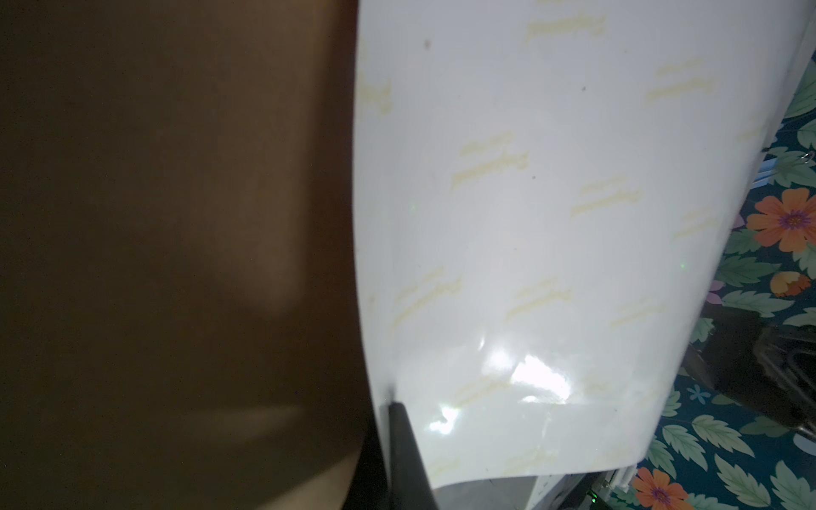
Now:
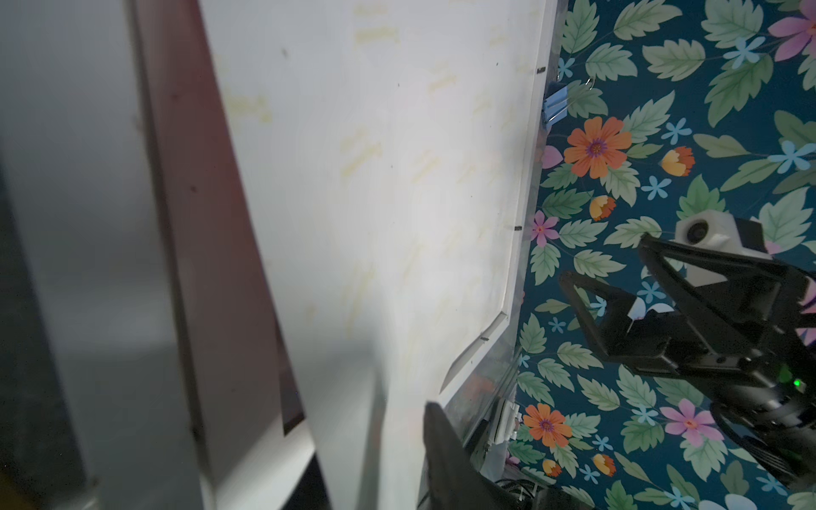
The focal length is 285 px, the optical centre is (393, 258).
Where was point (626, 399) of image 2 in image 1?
[781, 501]
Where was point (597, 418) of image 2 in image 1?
[733, 508]
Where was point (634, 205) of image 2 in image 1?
out of view
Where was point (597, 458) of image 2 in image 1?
out of view
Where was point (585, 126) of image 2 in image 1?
[782, 195]
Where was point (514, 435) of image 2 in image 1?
on the gripper
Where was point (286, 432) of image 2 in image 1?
moved
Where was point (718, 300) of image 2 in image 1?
out of view
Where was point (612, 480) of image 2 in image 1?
out of view
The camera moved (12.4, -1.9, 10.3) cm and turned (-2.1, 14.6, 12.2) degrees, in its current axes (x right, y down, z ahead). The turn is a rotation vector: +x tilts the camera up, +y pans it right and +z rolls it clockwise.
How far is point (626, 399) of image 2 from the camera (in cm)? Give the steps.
In image 1: (781, 501)
Lens distortion: small, but non-square pixels can throw off triangulation
Depth ≈ 49.7 cm
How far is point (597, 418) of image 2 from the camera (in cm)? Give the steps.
In image 1: (733, 508)
Lens distortion: small, but non-square pixels can throw off triangulation
Depth ≈ 53.0 cm
